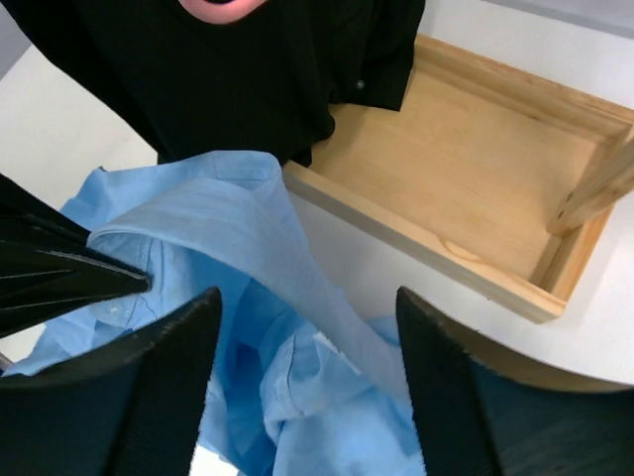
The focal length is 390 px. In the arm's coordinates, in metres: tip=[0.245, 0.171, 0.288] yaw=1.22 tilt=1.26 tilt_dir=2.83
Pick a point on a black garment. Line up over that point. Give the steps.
Black garment: at (252, 83)
Where the gripper would land: (344, 358)
Offset right in the image ≈ -0.056 m
Offset up in the image ≈ 0.187 m
Image right, in the arm's axes = (cos(yaw), sin(yaw)) = (cos(1.22), sin(1.22)) = (0.344, 0.939)
Image up, in the arm's axes = (-sin(yaw), cos(yaw)) = (-0.939, 0.344)
Move = offset right × image right + offset up × image up = -0.056 × (0.344, 0.939) + 0.187 × (-0.939, 0.344) = (-0.195, 0.012) m
New position = tip + move = (0.245, 0.171) + (-0.195, 0.012) = (0.050, 0.183) m
Length of the move = √((-0.195)² + 0.012²) = 0.195 m
Already lined up (within 0.02 m)? 0.195 ≥ 0.02, so no
